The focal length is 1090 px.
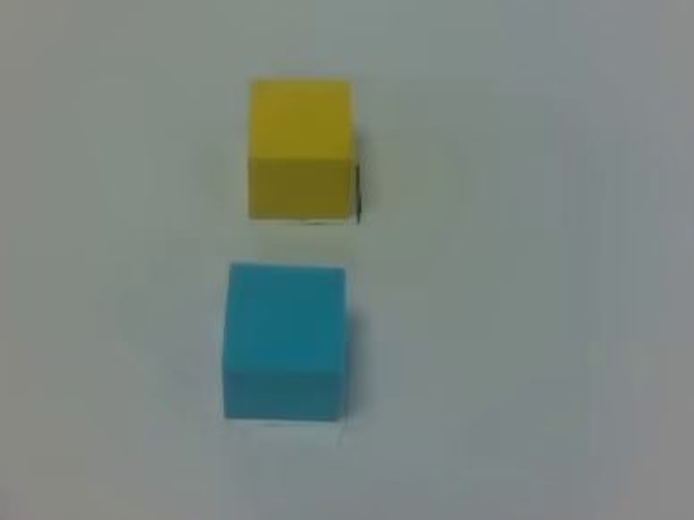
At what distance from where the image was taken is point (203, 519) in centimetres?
30.2

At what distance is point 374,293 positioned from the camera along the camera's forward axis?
1.138 feet

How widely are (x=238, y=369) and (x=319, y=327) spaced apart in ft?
0.082

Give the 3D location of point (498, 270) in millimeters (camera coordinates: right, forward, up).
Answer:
(49, 356, -3)

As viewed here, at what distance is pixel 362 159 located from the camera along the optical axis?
37.9 centimetres

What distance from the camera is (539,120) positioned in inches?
15.57

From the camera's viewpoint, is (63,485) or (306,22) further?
(306,22)

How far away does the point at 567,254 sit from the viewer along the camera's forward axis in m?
0.361

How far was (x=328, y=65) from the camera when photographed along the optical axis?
16.00 inches

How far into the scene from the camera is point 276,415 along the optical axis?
317 mm

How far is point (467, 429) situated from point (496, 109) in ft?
0.426

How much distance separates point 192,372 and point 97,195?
3.01 inches

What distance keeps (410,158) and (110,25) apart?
0.423 ft

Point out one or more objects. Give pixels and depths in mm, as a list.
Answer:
- loose sky-blue cube (285, 342): 300 mm
- loose yellow cube (303, 149): 339 mm

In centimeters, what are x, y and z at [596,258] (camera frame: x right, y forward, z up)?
(8.2, 36.1, 0.1)

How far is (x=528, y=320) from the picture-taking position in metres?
0.345
